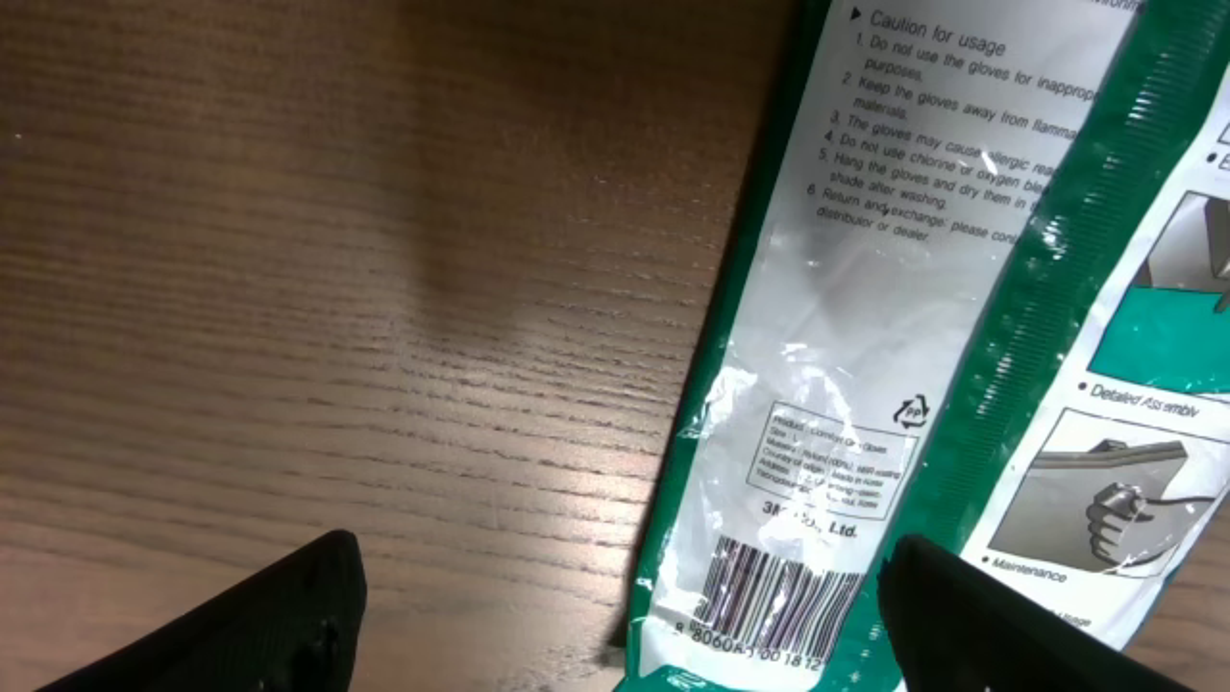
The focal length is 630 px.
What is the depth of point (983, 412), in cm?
13.7
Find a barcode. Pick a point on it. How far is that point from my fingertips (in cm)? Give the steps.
Where the fingertips would meet: at (612, 568), depth ≈ 9.5 cm
Barcode: at (775, 606), depth ≈ 15.8 cm
Forward = object depth − fingertip depth = 15.8 − 9.5 = 6.3 cm
Right of the fingertips ≈ 4.1 cm
Down from the fingertips ≈ 3.2 cm
Straight-line distance = √(forward² + right² + down²) = √(6.3² + 4.1² + 3.2²) = 8.2 cm
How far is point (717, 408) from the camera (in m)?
0.144
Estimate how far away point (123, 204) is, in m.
0.131
